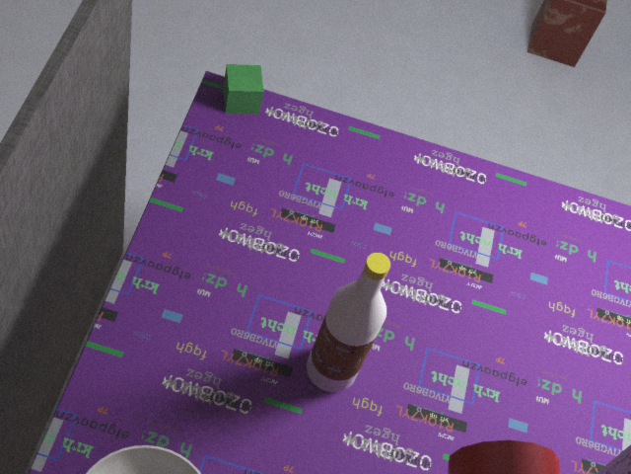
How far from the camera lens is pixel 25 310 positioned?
5.285 feet

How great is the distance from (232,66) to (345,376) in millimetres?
586

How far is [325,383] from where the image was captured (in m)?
1.434

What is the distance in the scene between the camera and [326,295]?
1540mm

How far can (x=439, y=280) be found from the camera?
1.593 meters

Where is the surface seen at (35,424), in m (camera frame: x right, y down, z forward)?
(-0.553, 0.370, 1.967)

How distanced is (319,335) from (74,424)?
0.356 meters

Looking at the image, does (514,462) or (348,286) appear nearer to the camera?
(514,462)

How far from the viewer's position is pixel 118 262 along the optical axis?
90.85 inches

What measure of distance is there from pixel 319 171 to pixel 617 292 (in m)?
0.532

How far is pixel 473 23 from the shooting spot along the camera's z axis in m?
2.965

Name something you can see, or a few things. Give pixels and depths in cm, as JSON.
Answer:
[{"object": "cube", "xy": [243, 89], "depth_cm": 166.0}]

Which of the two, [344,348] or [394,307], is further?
[394,307]

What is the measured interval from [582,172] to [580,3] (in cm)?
47.0

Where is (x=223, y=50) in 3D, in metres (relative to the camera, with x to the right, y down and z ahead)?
(-0.252, -0.509, 2.724)

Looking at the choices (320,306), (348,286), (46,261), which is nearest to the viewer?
(348,286)

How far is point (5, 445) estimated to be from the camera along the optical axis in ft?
5.803

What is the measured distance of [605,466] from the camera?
4.625 feet
